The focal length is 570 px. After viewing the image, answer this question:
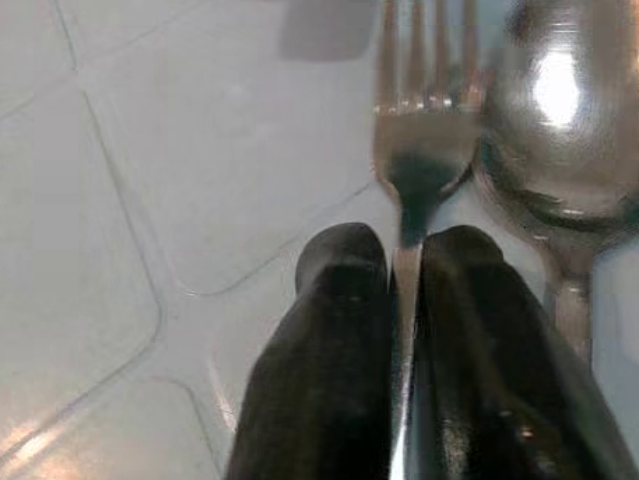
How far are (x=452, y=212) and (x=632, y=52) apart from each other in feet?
0.15

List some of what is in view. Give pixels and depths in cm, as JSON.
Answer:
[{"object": "spoon", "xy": [592, 73], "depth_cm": 10.7}, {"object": "fork", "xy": [424, 101], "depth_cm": 12.7}]

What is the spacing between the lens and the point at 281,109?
0.13 metres

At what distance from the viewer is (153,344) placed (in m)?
0.11

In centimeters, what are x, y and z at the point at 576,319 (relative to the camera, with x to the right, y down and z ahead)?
(4.4, 1.3, 9.4)

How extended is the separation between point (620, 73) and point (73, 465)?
123 mm

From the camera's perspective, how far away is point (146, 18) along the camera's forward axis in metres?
0.18

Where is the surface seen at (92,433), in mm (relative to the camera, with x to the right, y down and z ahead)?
(-39, 33, 101)

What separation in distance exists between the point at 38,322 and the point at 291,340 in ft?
0.22

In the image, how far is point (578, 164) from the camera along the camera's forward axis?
0.10m

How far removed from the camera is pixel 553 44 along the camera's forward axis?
11.3cm

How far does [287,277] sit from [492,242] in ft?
0.13

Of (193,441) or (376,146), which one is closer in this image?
(193,441)

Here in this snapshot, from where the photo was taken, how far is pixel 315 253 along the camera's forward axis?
10.1 centimetres

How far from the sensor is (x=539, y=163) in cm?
10.7

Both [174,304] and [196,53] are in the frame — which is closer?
[174,304]

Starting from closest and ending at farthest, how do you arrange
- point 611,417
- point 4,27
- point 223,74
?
point 611,417
point 223,74
point 4,27

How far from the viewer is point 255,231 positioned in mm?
116
